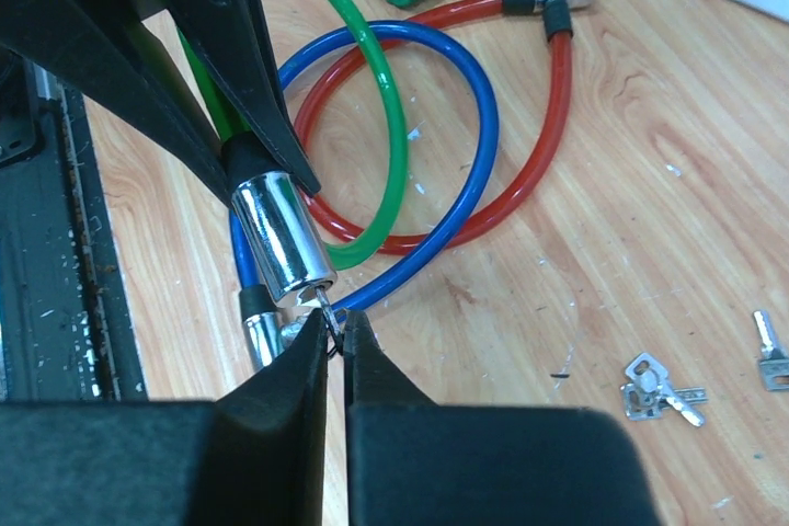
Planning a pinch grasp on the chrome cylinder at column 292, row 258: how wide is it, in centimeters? 2.1
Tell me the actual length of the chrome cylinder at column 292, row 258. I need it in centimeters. 4.2
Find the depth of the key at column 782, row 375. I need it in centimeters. 23.4
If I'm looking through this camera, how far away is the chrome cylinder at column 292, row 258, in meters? 0.141
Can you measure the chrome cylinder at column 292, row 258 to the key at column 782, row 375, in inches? 10.1
